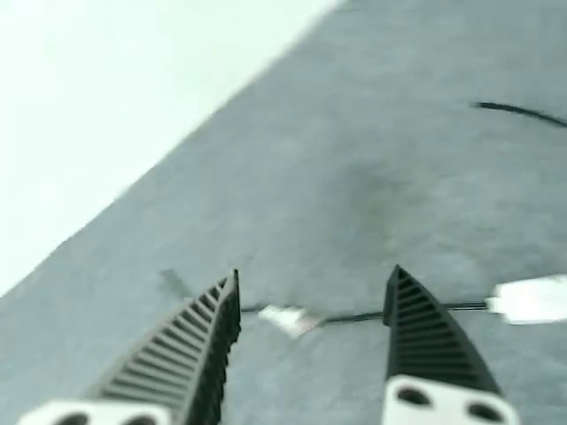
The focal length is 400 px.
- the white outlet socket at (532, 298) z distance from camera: 31.2 cm
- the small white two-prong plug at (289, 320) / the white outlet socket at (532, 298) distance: 19.4 cm
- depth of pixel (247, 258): 38.6 cm
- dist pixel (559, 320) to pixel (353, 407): 17.0 cm
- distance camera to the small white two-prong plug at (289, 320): 35.3 cm
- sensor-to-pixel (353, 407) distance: 31.5 cm
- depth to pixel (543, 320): 30.5 cm
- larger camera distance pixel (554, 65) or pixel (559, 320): Pixel (554, 65)
